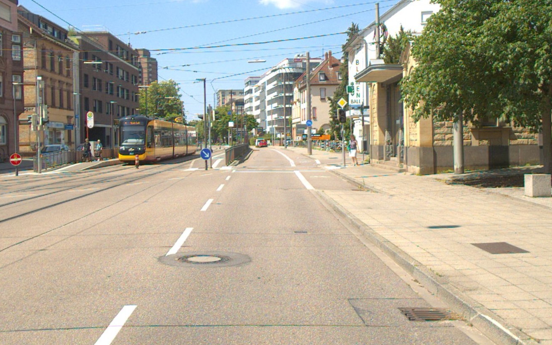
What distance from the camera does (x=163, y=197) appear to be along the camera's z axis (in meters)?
19.3

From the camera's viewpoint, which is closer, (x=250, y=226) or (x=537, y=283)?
(x=537, y=283)

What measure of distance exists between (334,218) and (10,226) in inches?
257

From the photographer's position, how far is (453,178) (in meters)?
23.3

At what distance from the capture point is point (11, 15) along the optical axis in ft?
202

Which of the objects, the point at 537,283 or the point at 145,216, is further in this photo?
the point at 145,216

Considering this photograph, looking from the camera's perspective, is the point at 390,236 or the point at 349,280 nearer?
the point at 349,280

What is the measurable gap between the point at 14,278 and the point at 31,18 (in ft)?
224

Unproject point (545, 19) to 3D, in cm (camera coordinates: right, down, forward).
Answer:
(687, -372, 1721)

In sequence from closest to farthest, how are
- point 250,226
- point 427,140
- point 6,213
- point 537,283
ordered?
1. point 537,283
2. point 250,226
3. point 6,213
4. point 427,140

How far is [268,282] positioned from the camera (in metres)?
7.66

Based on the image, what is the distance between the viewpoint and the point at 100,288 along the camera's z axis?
724cm

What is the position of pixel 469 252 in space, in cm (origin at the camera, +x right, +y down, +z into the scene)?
(250, 98, 885)

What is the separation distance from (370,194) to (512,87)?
4853 millimetres

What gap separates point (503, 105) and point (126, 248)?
14.3m

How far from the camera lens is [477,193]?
17313 mm

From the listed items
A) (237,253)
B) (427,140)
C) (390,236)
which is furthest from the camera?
(427,140)

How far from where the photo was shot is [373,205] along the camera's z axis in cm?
1564

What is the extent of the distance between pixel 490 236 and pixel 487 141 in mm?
16821

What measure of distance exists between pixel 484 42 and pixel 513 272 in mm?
12264

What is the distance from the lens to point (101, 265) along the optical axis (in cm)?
862

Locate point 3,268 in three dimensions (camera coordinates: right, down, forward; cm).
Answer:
(-348, 116, 866)

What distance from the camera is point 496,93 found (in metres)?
19.7
